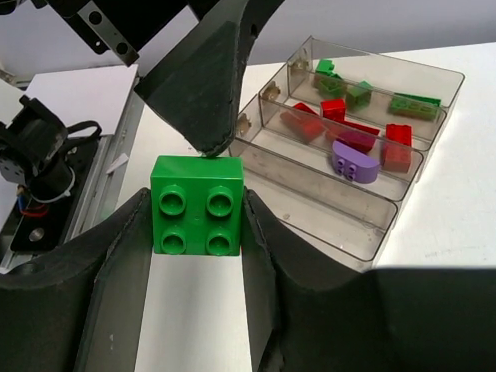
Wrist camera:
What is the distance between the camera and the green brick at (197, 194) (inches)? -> about 5.1 in
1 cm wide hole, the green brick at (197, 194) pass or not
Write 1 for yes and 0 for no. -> 0
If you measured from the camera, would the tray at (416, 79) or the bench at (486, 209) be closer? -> the bench
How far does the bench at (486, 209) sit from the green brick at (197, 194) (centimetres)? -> about 44.9 cm
